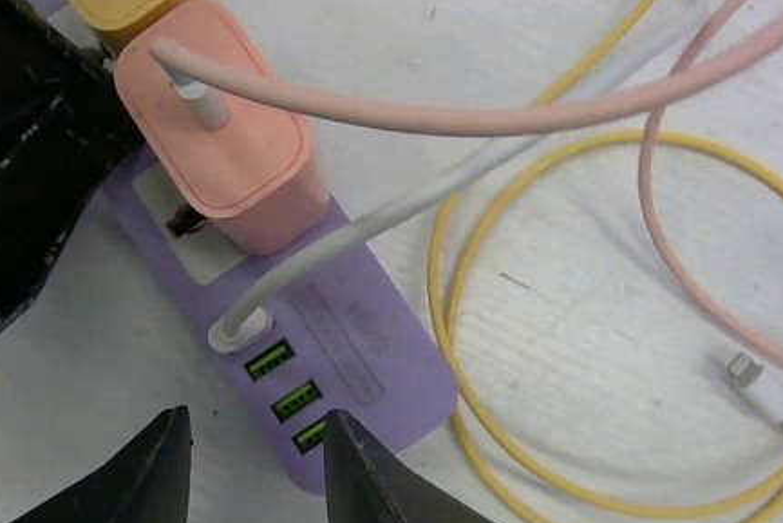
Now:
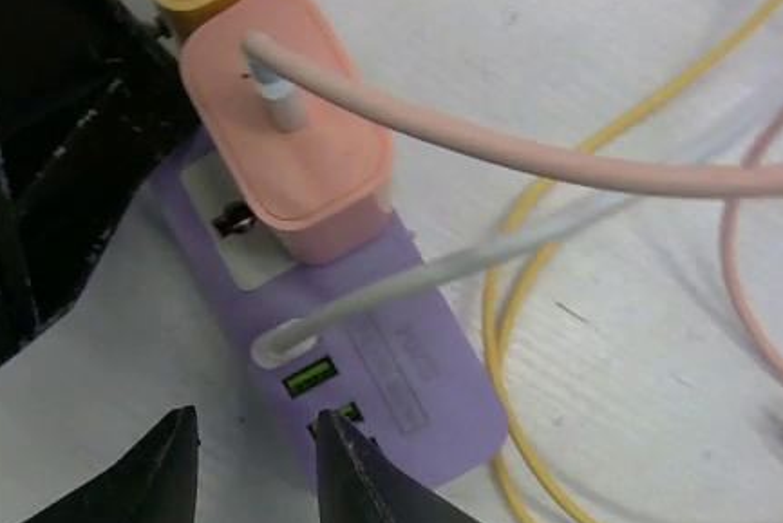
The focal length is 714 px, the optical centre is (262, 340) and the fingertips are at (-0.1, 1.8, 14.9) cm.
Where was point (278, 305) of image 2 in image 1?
[232, 294]
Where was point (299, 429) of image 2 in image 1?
[265, 413]
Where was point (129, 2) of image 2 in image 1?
[66, 31]
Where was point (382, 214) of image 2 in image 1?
[320, 201]
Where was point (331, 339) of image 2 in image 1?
[285, 322]
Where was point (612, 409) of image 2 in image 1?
[563, 369]
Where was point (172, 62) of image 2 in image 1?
[109, 78]
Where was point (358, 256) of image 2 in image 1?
[302, 242]
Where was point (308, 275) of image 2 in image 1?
[259, 266]
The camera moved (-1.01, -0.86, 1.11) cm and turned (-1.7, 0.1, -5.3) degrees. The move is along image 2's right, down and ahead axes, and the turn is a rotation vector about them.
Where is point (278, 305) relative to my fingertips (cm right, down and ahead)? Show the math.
In image 1: (232, 294)
Lens distortion: small
Without the rotation = (232, 294) rotated by (1.7, -0.1, 5.3) degrees = (236, 270)
Parallax in x = 236 − 278 = -42 px
Pixels from centre = 236 − 262 = -26 px
Depth = (focal length × move right − pixels from centre × move ahead) / parallax = (714 × (-1.01) − (-26) × 1.11) / (-42) = (-721.14 − (-28.86)) / (-42) = -692.28 / (-42) = 16.5 cm
Right of the camera = (x − centre x) × depth / focal length = (278 − 262) × 16.5 / 714 = 0.4 cm
Down from the camera = (y − centre y) × depth / focal length = (305 − 340) × 16.5 / 714 = -0.8 cm
Offset = (right, down, depth) − fingertips = (0.4, -0.8, 16.5) − (-0.1, 1.8, 14.9) = (0.5, -2.6, 1.6) cm
If I closed now, would that point be between the fingertips? no
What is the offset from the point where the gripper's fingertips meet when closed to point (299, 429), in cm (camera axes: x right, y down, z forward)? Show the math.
In image 1: (265, 413)
Lens distortion: small
Without the rotation = (265, 413) rotated by (1.7, -0.1, 5.3) degrees = (258, 392)
Parallax in x = 258 − 299 = -41 px
Pixels from centre = 258 − 262 = -4 px
Depth = (focal length × move right − pixels from centre × move ahead) / parallax = (714 × (-1.01) − (-4) × 1.11) / (-41) = (-721.14 − (-4.44)) / (-41) = -716.7 / (-41) = 17.5 cm
Right of the camera = (x − centre x) × depth / focal length = (299 − 262) × 17.5 / 714 = 0.9 cm
Down from the camera = (y − centre y) × depth / focal length = (429 − 340) × 17.5 / 714 = 2.2 cm
Offset = (right, down, depth) − fingertips = (0.9, 2.2, 17.5) − (-0.1, 1.8, 14.9) = (1.0, 0.4, 2.6) cm
If I closed now, would that point be between the fingertips? no
